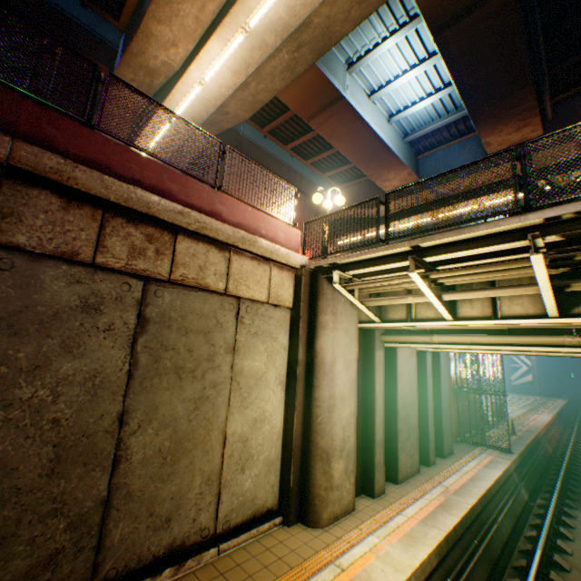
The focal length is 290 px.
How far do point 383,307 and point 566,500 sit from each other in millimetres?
11139

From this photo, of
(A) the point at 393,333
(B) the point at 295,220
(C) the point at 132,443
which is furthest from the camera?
(B) the point at 295,220

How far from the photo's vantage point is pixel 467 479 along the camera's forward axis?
9633 mm

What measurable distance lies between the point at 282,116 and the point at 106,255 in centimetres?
1310

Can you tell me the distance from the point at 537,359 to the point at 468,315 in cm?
5479

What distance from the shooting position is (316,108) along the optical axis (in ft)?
40.4

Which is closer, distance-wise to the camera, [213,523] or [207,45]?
[213,523]

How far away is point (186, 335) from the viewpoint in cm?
550

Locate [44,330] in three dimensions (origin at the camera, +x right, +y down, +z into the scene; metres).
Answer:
(-3.44, 0.57, 4.07)

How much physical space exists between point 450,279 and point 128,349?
20.7ft

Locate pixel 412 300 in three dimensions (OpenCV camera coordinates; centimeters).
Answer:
(290, 25, 689)

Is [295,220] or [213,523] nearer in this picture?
[213,523]

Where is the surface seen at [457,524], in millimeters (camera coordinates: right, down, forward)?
(4085, 5702, 7086)

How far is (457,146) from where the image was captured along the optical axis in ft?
50.4

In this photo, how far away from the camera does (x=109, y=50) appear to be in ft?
42.2

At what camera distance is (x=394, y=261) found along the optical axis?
20.8ft

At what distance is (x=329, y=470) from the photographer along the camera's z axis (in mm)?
6730

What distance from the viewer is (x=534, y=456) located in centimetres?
1504

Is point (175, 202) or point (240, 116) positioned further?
point (240, 116)

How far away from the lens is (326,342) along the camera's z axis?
725 cm

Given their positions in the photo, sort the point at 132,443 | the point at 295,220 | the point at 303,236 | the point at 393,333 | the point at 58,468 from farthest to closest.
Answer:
the point at 295,220, the point at 393,333, the point at 303,236, the point at 132,443, the point at 58,468

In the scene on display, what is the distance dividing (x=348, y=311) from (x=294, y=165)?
16.2 meters

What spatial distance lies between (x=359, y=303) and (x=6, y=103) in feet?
24.1
